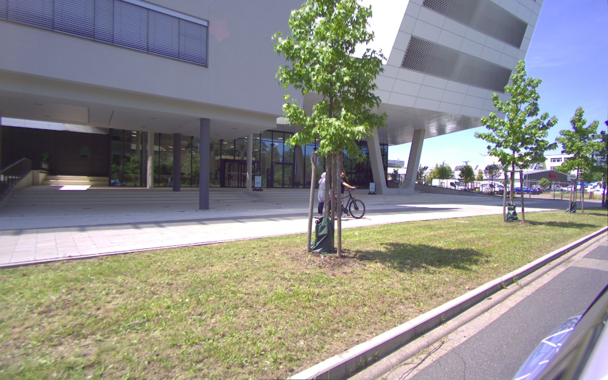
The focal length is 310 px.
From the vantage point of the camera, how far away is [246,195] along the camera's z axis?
21.6 metres

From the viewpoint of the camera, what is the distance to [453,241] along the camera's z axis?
7347mm

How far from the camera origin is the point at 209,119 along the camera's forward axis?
1509 centimetres

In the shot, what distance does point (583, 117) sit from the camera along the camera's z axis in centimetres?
1643

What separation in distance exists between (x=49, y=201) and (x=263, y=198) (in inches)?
456

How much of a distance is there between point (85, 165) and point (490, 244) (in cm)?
3154

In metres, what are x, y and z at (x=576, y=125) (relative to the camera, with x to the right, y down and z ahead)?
(14.63, -3.12, 16.62)

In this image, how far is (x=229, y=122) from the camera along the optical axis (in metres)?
15.7

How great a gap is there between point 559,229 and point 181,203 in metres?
16.8

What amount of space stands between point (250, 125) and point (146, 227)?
29.8 ft

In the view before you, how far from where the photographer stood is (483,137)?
1196 cm

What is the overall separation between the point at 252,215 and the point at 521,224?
9366 millimetres

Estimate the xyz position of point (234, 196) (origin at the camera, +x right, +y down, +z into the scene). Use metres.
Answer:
(-4.37, 0.64, 21.14)

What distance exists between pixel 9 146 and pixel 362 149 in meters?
31.4

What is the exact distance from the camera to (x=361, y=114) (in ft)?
17.9

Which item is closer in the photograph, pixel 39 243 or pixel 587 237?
pixel 39 243

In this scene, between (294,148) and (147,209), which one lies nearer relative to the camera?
(294,148)

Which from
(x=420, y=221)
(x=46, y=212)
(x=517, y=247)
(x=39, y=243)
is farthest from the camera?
(x=46, y=212)

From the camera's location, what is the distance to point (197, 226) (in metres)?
8.88

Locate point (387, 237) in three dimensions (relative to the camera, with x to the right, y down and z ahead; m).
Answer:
(2.15, 1.19, 7.67)

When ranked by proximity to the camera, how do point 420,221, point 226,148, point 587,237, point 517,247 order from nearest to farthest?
point 517,247 < point 587,237 < point 420,221 < point 226,148

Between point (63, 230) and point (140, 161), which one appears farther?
point (140, 161)

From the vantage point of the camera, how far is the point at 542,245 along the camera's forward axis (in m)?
7.23
